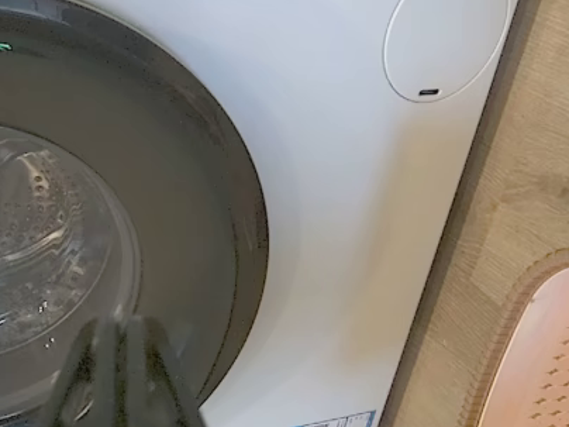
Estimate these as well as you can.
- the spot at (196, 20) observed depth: 49.3 cm
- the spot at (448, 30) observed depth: 59.4 cm
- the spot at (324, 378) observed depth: 74.8 cm
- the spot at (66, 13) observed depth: 41.6 cm
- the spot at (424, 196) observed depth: 67.5 cm
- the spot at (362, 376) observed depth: 77.4 cm
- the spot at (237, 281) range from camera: 58.4 cm
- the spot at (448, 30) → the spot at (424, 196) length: 15.3 cm
